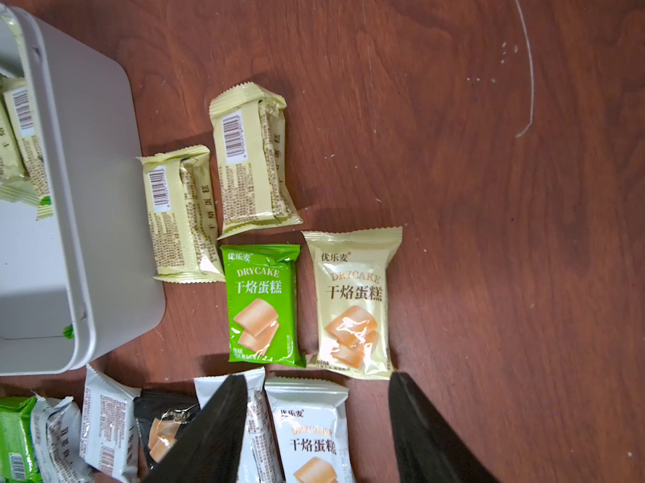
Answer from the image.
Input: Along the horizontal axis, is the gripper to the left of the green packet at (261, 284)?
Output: No.
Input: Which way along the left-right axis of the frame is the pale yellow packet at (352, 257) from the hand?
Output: right
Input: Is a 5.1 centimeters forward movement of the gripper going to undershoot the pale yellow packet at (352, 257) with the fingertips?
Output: Yes.
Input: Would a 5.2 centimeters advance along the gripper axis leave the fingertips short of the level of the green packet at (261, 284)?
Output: Yes.
